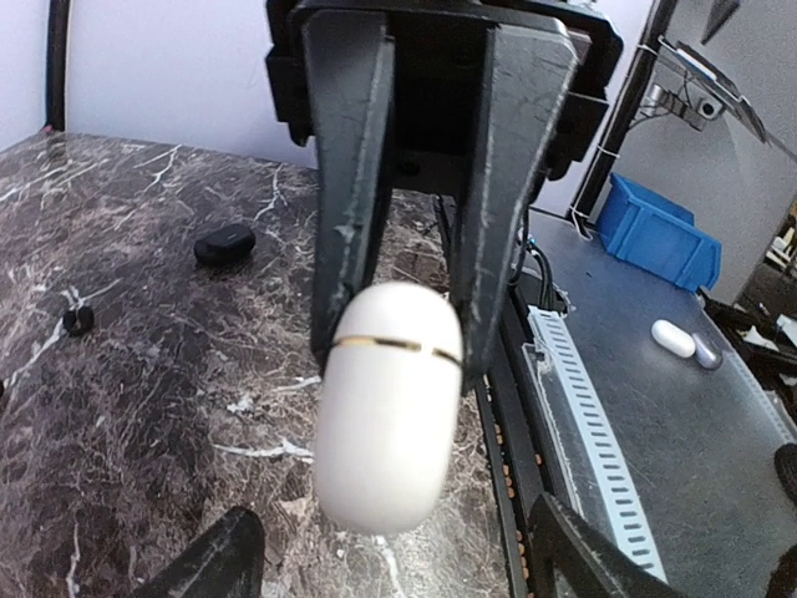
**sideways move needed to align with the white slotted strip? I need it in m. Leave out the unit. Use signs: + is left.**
-0.16

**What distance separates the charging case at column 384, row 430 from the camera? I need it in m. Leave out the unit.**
0.06

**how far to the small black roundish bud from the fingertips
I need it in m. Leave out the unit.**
0.30

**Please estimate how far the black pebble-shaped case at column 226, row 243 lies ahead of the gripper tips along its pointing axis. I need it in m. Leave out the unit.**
0.29

